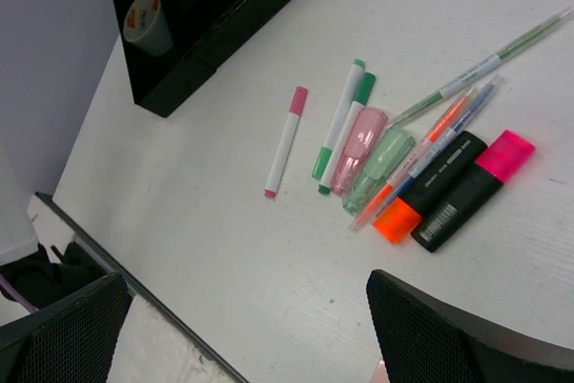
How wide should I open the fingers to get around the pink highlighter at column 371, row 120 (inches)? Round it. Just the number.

1

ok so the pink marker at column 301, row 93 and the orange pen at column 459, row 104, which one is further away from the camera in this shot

pink marker

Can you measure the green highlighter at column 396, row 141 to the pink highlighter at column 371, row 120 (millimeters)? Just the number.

34

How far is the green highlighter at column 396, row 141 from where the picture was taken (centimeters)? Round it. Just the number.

36

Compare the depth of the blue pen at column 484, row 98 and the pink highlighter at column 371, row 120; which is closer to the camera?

blue pen

